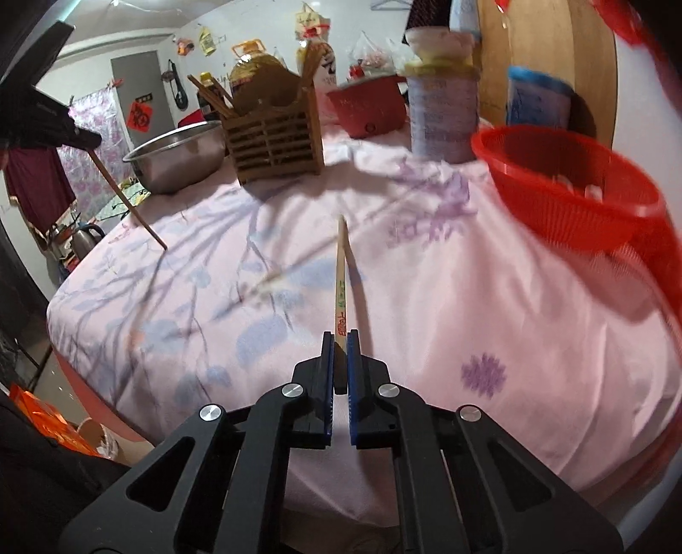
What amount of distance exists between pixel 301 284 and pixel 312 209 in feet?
0.408

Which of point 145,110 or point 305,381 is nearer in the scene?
point 305,381

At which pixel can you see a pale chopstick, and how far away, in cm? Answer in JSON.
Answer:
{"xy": [341, 272], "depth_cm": 19.2}

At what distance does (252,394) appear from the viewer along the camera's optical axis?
0.132 m

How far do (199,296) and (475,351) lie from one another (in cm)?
22.2

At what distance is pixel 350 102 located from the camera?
17.95 inches

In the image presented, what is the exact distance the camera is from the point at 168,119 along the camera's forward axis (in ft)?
7.495

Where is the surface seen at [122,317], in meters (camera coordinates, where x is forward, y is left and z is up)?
(0.198, 0.226, -0.045)

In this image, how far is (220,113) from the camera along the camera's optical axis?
320 mm

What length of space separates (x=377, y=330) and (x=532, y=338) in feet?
0.337

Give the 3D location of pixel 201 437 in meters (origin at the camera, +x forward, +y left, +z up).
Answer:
(0.051, 0.037, -0.043)

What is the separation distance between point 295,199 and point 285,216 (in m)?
0.044

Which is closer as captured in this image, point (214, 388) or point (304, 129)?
point (214, 388)

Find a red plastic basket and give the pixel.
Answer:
(567, 179)

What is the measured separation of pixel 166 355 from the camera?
0.154m

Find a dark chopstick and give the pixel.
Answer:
[127,200]

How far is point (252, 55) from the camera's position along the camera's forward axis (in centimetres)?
53.2

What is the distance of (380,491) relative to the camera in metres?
0.093

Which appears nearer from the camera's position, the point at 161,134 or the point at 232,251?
the point at 232,251

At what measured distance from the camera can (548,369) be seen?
0.111 m
